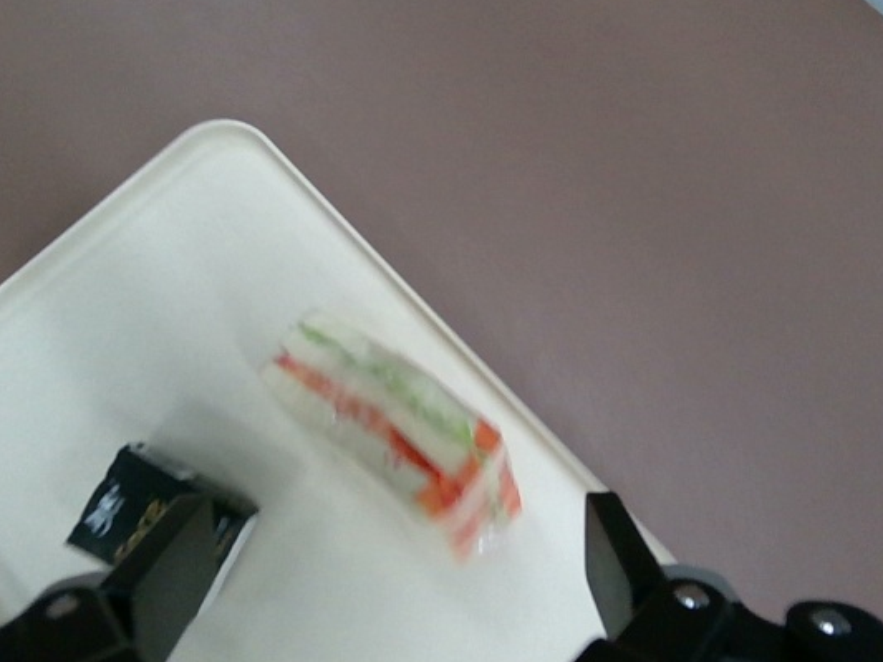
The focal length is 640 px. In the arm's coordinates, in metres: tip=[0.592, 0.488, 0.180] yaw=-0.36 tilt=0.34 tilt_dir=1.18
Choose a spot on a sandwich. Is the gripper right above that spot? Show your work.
Sandwich: pixel (396, 434)
Going straight down, the gripper lands at: (420, 469)
Gap right in the image ≈ -0.009 m
Gap up in the image ≈ 0.014 m
Image right, in the arm's axes = (cos(yaw), sin(yaw)) = (cos(-0.36), sin(-0.36)) = (0.936, -0.352)
Image up, in the arm's axes = (-sin(yaw), cos(yaw)) = (0.352, 0.936)
Move = gap right · image right + gap up · image up = -0.009 · (0.936, -0.352) + 0.014 · (0.352, 0.936) = (-0.003, 0.016) m
Target = tip + move = (0.592, 0.488) + (-0.003, 0.016) = (0.589, 0.504) m
Length of the move = √((-0.003)² + 0.016²) = 0.016 m
Lined up (within 0.02 m)? 0.016 < 0.02, so yes
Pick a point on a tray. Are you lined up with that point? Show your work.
Tray: pixel (106, 348)
Going straight down, the gripper lands at: (420, 469)
Gap right in the image ≈ -0.174 m
Gap up in the image ≈ 0.061 m
Image right, in the arm's axes = (cos(yaw), sin(yaw)) = (cos(-0.36), sin(-0.36)) = (0.936, -0.352)
Image up, in the arm's axes = (-sin(yaw), cos(yaw)) = (0.352, 0.936)
Move = gap right · image right + gap up · image up = -0.174 · (0.936, -0.352) + 0.061 · (0.352, 0.936) = (-0.141, 0.118) m
Target = tip + move = (0.592, 0.488) + (-0.141, 0.118) = (0.451, 0.606) m
Length of the move = √((-0.141)² + 0.118²) = 0.184 m
Lined up (within 0.02 m)? 0.184 ≥ 0.02, so no
